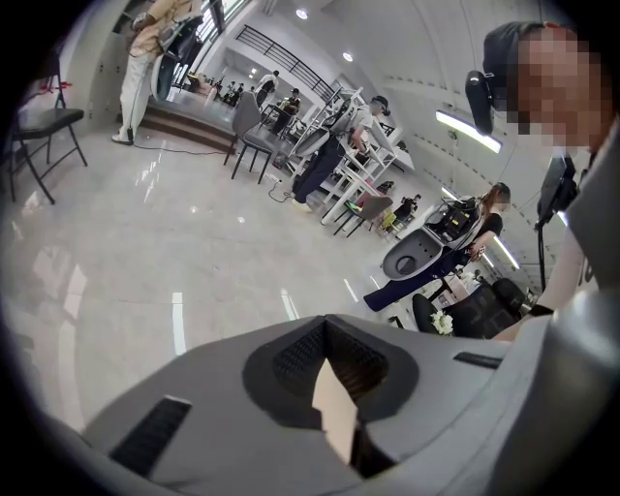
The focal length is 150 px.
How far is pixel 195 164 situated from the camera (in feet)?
3.387

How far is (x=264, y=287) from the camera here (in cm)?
74.9

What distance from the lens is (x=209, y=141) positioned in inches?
54.00

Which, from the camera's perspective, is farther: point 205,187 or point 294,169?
point 294,169

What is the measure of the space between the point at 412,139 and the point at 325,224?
3.819 metres

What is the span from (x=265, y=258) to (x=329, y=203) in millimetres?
2077

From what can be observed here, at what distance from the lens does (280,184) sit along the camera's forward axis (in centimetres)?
189.2

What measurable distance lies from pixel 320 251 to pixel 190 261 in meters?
1.018

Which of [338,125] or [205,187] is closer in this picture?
[205,187]

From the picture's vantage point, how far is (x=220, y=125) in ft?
5.219

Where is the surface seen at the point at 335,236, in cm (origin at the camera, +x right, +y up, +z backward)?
(20.3, 7.7, -181.8)

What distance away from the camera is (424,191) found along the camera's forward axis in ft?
13.078

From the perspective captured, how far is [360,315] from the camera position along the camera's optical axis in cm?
106.6

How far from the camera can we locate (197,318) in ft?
1.441

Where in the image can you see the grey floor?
(146, 253)

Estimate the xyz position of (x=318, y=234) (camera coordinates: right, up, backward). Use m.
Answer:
(-0.014, 0.087, -1.565)

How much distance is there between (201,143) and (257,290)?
2.013 meters

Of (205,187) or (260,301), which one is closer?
(260,301)
